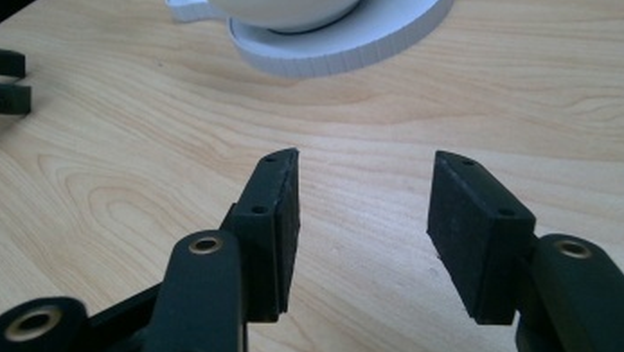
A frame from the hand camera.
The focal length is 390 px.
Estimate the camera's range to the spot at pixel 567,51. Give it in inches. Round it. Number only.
8
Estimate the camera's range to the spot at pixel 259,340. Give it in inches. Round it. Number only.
6
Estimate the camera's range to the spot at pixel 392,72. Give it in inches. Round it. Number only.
9
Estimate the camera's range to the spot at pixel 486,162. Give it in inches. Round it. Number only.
7
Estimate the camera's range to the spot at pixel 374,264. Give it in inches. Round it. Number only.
6
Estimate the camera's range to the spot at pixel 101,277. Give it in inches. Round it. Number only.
8
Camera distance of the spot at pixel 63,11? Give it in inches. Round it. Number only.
18
